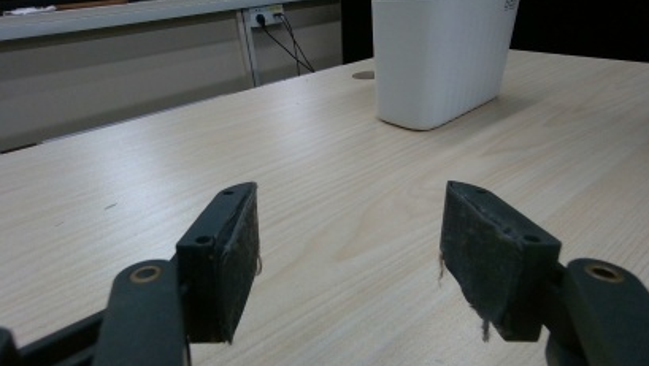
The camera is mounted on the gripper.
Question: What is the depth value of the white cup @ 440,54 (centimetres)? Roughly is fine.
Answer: 28 centimetres

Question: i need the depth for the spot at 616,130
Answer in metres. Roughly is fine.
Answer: 0.29 metres

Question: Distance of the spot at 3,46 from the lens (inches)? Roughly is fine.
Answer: 44 inches

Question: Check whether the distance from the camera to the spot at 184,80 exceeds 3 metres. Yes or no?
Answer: No

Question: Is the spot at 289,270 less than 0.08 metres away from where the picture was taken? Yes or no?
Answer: No

